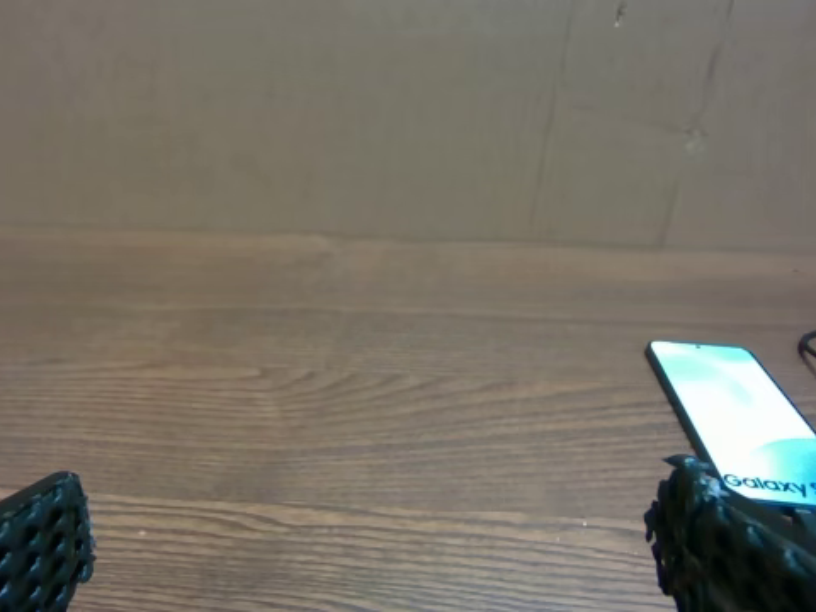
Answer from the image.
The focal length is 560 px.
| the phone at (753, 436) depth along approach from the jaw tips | 199 millimetres |
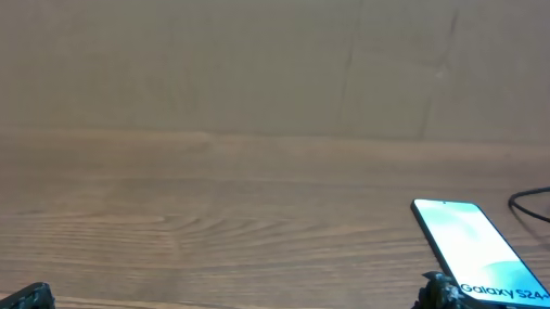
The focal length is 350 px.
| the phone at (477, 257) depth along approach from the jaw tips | 202 millimetres |
